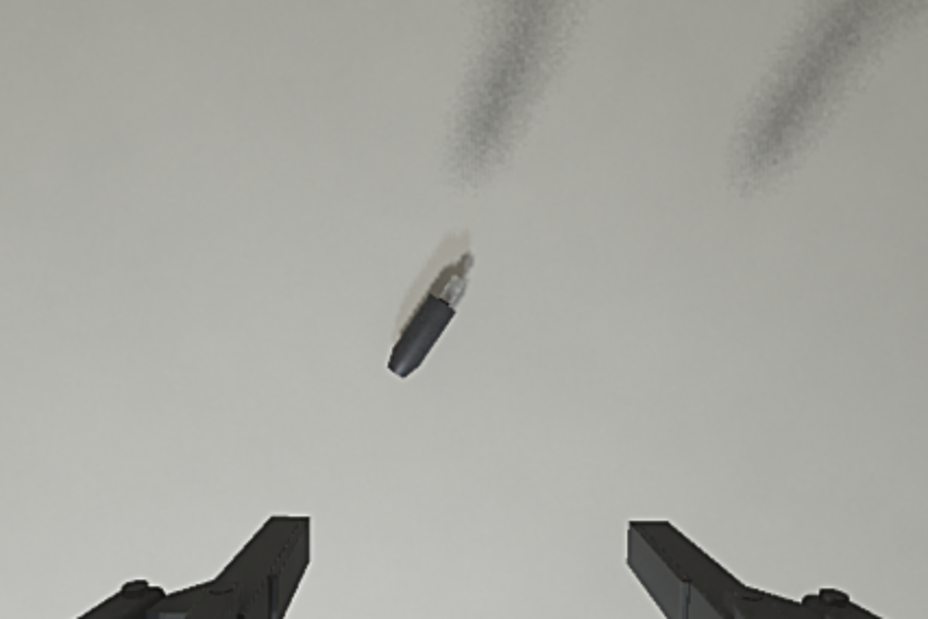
- alignment move for the plug? [inches]
- Left by 0.5 inches, up by 1.9 inches
- How distant is the spot at pixel (571, 129) from the gripper fingertips? [inches]
- 6.3 inches
- How much reach is still needed along the approach axis to get level with the plug? [inches]
- 3.3 inches
